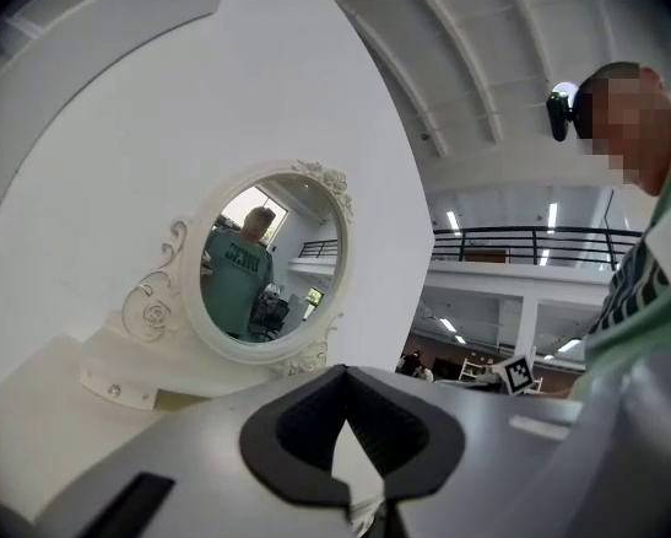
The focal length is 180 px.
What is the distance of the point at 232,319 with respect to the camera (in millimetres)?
495

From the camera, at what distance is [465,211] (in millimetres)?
4808

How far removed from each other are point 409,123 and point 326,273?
5.270 meters

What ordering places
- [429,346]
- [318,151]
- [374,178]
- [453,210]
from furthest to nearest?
1. [429,346]
2. [453,210]
3. [374,178]
4. [318,151]

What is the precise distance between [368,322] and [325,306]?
28.4 cm

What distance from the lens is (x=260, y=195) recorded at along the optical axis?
530 millimetres

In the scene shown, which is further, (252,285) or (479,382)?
(252,285)

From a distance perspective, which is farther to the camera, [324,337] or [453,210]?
[453,210]

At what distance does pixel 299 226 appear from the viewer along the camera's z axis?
2.094 ft

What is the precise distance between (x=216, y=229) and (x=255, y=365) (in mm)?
418

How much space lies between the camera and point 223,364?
0.451m

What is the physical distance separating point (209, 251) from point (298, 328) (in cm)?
39.0

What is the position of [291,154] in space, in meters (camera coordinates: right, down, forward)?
(-0.148, -0.383, 0.557)

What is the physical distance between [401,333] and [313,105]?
51.46 inches

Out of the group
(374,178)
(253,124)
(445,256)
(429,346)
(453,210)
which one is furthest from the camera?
(429,346)

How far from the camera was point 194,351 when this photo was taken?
40.2cm

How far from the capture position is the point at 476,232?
10.330 ft

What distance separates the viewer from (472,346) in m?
5.317

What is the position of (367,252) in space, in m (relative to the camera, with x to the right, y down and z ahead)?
(0.143, -0.075, 0.824)

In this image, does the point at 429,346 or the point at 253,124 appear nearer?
the point at 253,124

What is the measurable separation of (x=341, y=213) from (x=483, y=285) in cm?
288.5

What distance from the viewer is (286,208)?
0.599m

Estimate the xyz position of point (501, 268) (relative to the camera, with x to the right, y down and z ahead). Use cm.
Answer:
(255.8, -2.7, 229.0)
